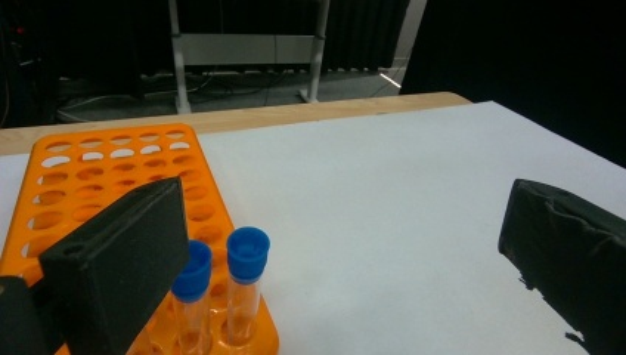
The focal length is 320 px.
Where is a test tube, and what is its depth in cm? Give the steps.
Location: (192, 306)
Edges: (174, 297), (208, 297)
Apparent size = 208 - 174 = 34 px
True size ≈ 1.2 cm
Depth = focal length · true size / apparent size = 320 · 1.2 / 34 = 11.3 cm
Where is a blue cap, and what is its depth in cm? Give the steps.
Location: (248, 240)
Edges: (248, 227), (248, 283)
Apparent size = 283 - 227 = 56 px
True size ≈ 2.2 cm
Depth = focal length · true size / apparent size = 320 · 2.2 / 56 = 12.6 cm
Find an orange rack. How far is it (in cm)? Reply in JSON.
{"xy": [87, 166], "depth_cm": 24.4}
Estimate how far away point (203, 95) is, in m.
1.85
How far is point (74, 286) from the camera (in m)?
0.05
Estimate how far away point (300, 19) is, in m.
2.04
